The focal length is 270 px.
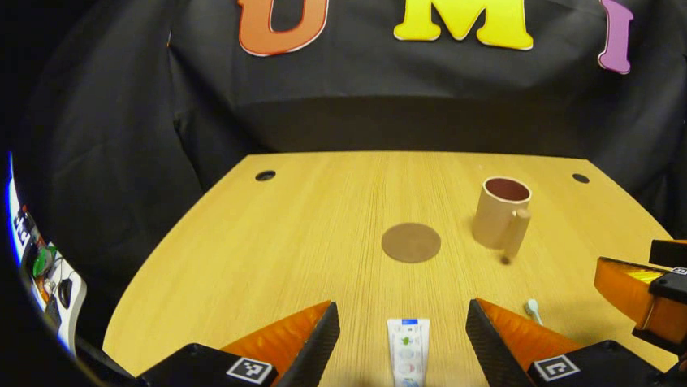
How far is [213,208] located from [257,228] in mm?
151

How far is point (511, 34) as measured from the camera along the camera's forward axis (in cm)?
42.5

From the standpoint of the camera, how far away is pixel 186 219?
0.478 m

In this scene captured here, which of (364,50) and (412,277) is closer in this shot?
(412,277)

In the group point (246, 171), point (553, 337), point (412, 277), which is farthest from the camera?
point (246, 171)

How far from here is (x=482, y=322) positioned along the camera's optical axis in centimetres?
10.2

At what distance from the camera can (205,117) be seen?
0.708m

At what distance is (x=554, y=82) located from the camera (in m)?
0.457

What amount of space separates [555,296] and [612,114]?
0.723 meters

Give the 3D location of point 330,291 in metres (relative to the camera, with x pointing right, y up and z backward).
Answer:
(-0.021, -0.140, -0.311)

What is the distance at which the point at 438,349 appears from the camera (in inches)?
8.47

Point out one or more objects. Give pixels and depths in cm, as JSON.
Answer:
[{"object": "toothpaste", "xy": [408, 372], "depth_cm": 19.0}, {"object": "round brown coaster", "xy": [411, 242], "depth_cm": 36.7}]

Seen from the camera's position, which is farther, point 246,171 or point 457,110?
point 246,171

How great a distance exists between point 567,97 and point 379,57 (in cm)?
52.4

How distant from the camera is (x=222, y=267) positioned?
0.361m

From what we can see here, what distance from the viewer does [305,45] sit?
1.847ft

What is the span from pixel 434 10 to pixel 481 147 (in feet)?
1.438

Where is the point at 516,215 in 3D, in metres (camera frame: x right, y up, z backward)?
(0.205, -0.029, -0.259)
